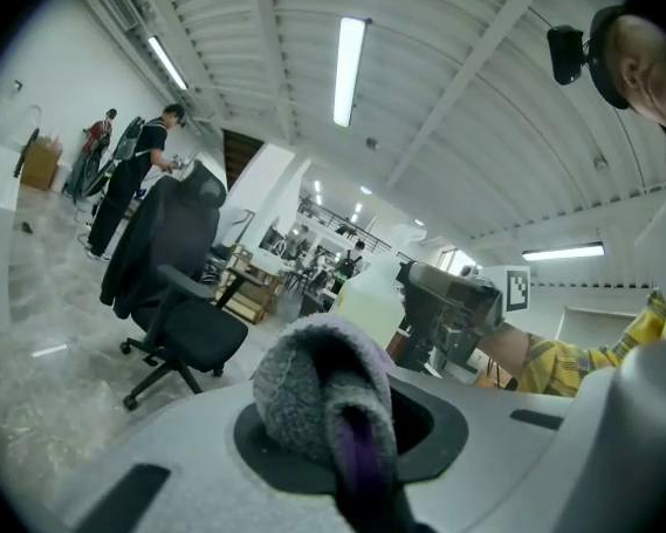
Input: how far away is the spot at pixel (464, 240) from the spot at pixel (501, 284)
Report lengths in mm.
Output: The spot at pixel (464, 240) lies at a distance from the spot at pixel (501, 284) of about 3668 millimeters.
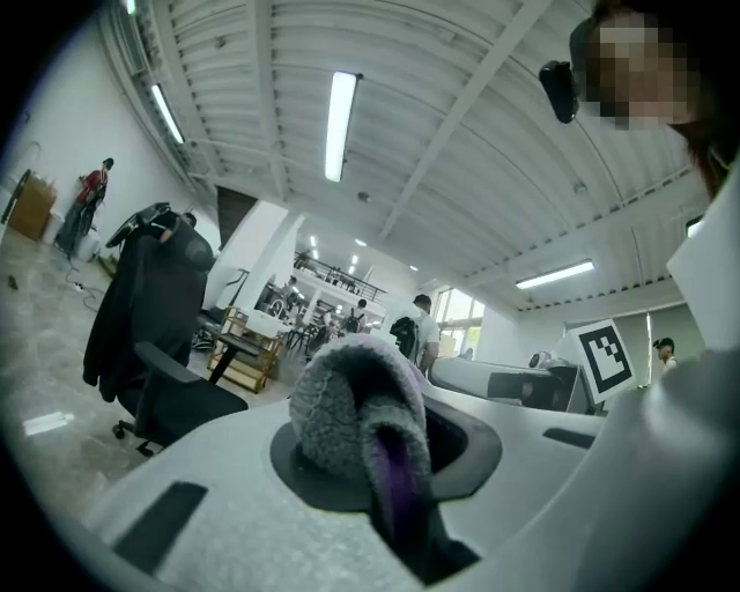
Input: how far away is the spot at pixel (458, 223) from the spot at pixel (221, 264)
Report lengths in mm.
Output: The spot at pixel (458, 223) lies at a distance from the spot at pixel (221, 264) of about 3876 millimeters.
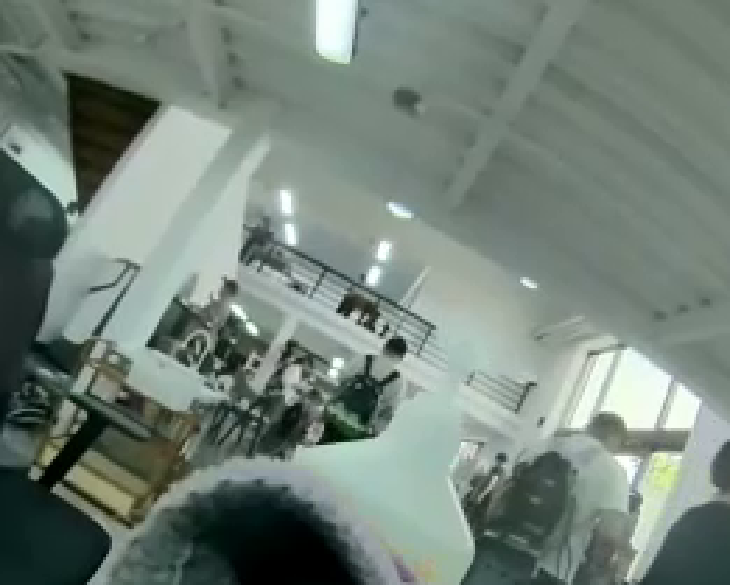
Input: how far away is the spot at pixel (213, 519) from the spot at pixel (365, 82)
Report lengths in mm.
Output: The spot at pixel (213, 519) lies at a distance from the spot at pixel (365, 82) of about 3009 millimeters.
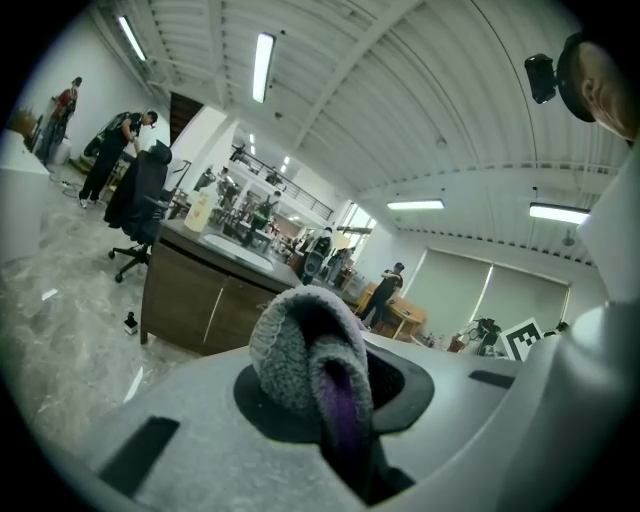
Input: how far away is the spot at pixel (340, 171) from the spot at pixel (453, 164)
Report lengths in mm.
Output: The spot at pixel (340, 171) lies at a distance from the spot at pixel (453, 164) of about 2476 millimeters.
